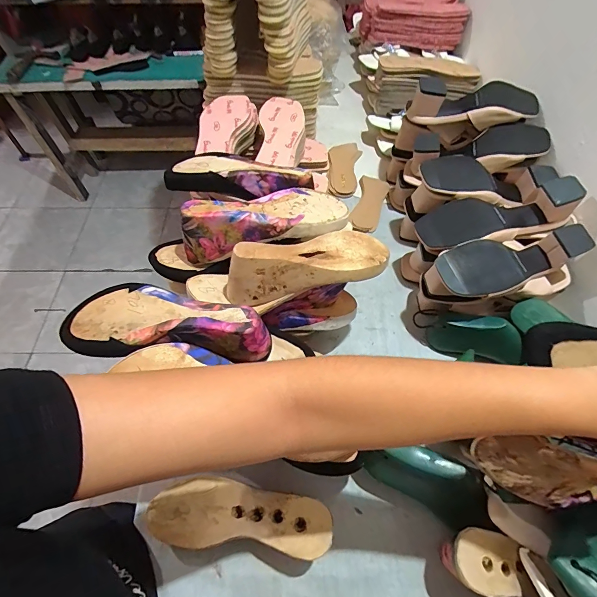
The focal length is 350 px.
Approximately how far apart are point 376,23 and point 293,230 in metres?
0.867

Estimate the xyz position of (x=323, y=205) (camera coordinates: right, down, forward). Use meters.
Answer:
(0.035, -0.129, 0.488)

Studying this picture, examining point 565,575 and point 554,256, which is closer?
point 565,575

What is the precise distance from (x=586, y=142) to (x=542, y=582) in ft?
2.091

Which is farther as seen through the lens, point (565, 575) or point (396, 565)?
point (396, 565)

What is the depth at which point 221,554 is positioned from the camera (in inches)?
17.95

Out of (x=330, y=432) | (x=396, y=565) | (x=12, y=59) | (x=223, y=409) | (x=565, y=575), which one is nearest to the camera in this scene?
(x=223, y=409)

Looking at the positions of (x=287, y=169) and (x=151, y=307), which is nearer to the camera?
(x=151, y=307)

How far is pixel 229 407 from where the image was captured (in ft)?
0.699

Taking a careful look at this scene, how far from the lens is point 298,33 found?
67.8 cm

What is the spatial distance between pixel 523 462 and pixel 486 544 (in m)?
0.108

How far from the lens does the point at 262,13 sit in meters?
0.596

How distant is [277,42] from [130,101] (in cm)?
166.4

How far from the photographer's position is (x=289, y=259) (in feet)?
1.448

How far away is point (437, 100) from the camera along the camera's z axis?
0.639 meters

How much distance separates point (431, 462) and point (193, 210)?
1.446ft

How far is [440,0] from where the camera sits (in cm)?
97.1

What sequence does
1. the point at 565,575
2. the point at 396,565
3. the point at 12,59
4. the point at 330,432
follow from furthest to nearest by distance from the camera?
the point at 12,59, the point at 396,565, the point at 565,575, the point at 330,432

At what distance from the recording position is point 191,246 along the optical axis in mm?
500

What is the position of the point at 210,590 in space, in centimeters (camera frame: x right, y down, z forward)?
(-11.0, 36.4, 43.6)

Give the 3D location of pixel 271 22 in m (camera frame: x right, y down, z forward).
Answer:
(-0.046, -0.478, 0.606)

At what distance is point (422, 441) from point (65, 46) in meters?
2.070

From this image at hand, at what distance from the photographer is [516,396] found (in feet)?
0.774
